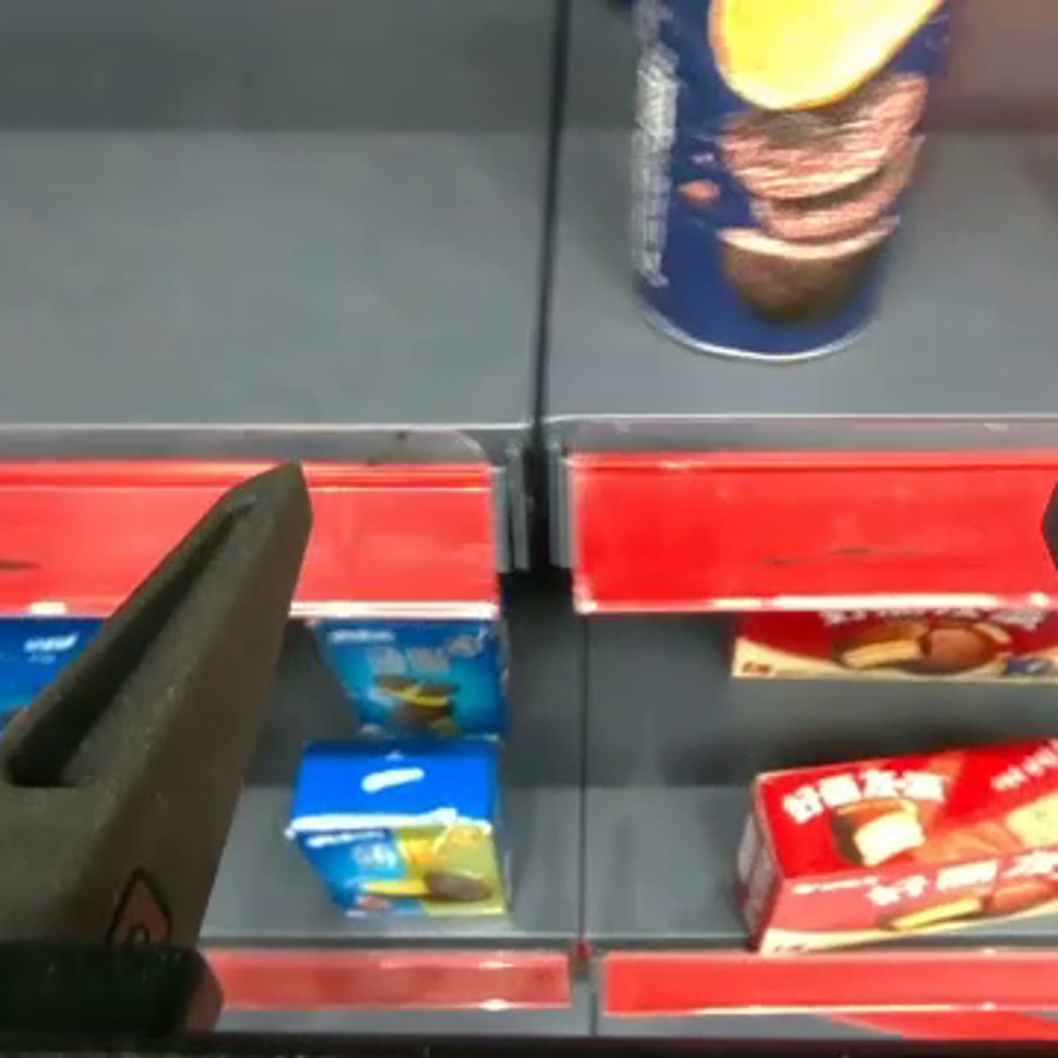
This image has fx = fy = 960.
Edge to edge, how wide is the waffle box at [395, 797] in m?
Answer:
Approx. 0.100 m.
